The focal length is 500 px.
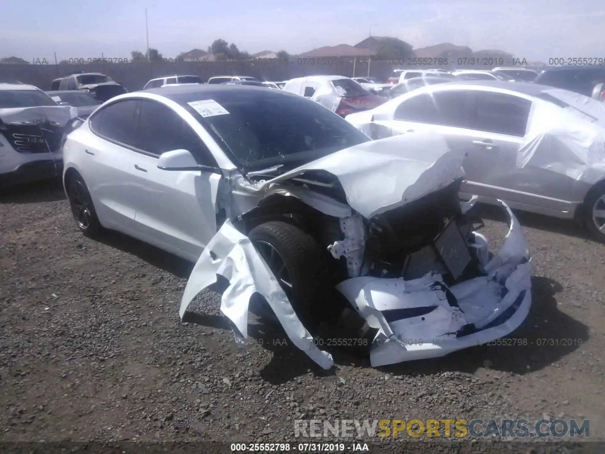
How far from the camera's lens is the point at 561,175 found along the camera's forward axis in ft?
16.7

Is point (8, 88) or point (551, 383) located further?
point (8, 88)

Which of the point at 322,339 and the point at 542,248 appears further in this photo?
the point at 542,248

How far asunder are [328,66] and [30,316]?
32369 mm

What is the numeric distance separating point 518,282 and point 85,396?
2.93 meters

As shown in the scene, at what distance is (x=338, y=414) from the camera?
8.84 ft

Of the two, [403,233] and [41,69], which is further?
[41,69]

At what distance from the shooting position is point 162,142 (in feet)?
13.8

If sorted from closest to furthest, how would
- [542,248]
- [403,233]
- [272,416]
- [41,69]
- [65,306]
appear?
[272,416]
[403,233]
[65,306]
[542,248]
[41,69]

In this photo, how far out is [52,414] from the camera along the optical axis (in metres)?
2.79

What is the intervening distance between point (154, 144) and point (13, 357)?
1940mm

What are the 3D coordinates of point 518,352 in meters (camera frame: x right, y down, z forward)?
(1.37, 0.80, 3.16)

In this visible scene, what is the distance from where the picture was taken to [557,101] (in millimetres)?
5484

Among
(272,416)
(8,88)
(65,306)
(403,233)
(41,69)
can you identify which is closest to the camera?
(272,416)

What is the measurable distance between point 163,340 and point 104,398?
643 millimetres

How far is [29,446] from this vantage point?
255 centimetres

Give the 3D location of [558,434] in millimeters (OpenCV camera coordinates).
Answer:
(1289, 1042, 2512)

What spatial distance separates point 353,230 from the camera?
10.4 ft

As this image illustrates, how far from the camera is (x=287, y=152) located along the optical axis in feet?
12.9

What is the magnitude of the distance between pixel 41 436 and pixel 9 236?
387cm

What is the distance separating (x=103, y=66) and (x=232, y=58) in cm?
2275

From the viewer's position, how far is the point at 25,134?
745 cm

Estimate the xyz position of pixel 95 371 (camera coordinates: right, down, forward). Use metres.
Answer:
(-1.31, 0.91, 3.16)
